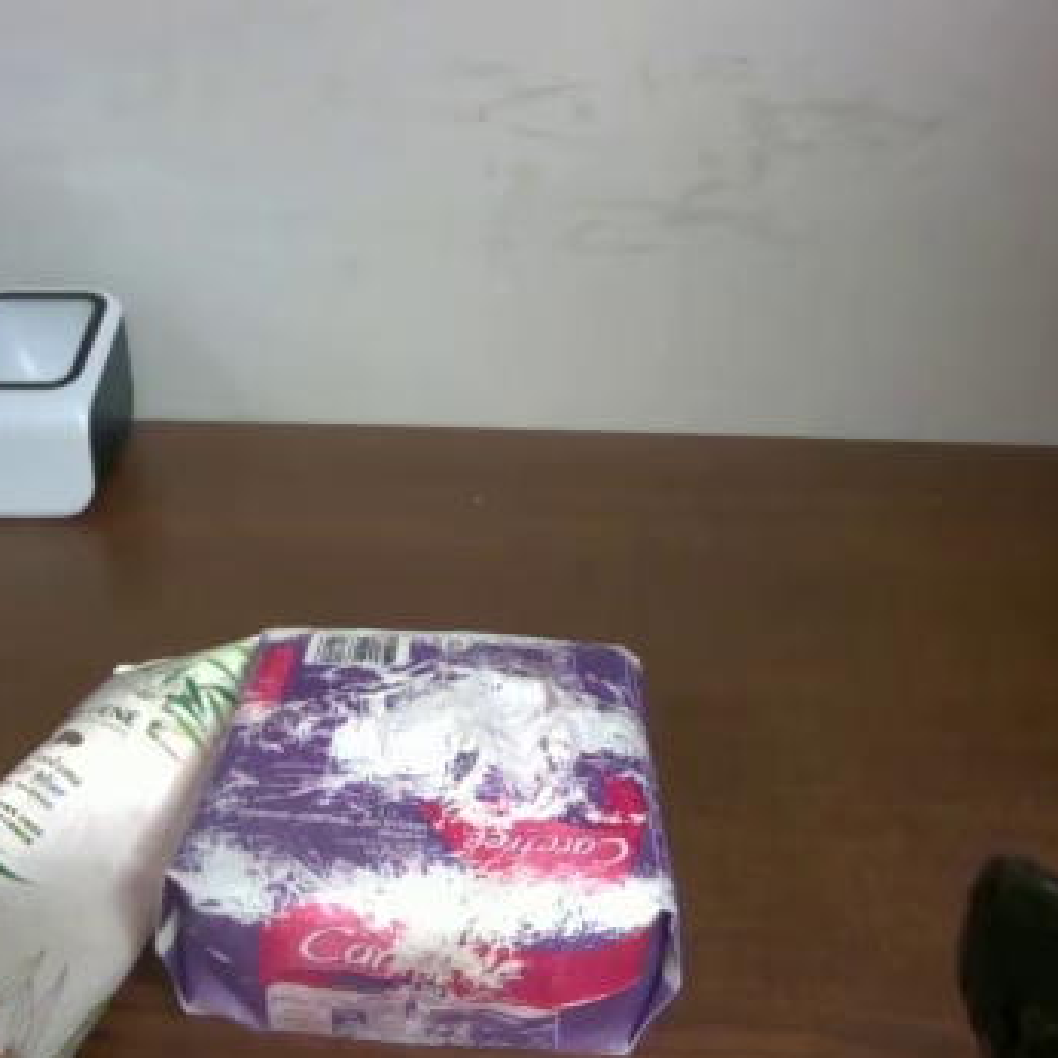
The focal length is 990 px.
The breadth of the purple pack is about 12 centimetres.
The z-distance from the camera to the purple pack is 24 centimetres.
